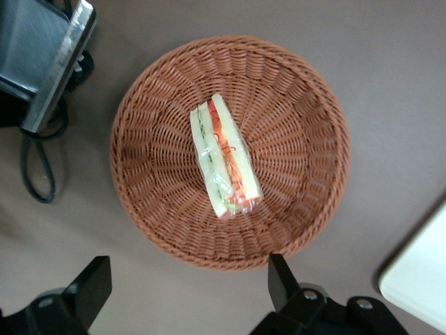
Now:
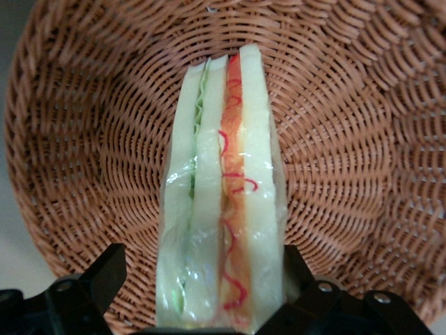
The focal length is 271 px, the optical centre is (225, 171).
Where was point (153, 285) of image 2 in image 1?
[203, 234]
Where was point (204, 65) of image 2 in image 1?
[197, 108]
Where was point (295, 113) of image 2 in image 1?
[247, 117]
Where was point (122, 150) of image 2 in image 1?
[165, 164]
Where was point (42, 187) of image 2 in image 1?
[133, 193]
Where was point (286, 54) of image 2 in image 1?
[233, 91]
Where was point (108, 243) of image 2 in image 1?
[171, 218]
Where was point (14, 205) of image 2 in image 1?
[108, 219]
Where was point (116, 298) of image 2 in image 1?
[185, 245]
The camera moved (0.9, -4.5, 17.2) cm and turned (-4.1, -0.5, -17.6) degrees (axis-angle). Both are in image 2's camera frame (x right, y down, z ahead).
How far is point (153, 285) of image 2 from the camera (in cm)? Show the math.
Same point in image 1: (203, 234)
Lens distortion: small
Corrected for the turn = (203, 234) rotated by (4.1, 0.5, 17.6) degrees = (191, 205)
Parallax in y = 205 - 285 = -80 px
Pixels from centre = 205 - 171 = 34 px
Depth = (focal length × move down - pixels from centre × move ahead) / parallax = (271 × (-4.5) - 34 × 17.2) / (-80) = (-1219.5 - 584.8) / (-80) = -1804.3 / (-80) = 22.6 cm
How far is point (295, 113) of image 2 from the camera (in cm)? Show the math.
Same point in image 1: (247, 117)
Lens distortion: small
Corrected for the turn = (247, 117) rotated by (4.1, 0.5, 17.6) degrees = (268, 107)
Parallax in x = 268 - 295 = -27 px
Pixels from centre = 268 - 225 = 43 px
Depth = (focal length × move right - pixels from centre × move ahead) / parallax = (271 × 0.9 - 43 × 17.2) / (-27) = (243.9 - 739.6) / (-27) = -495.7 / (-27) = 18.4 cm
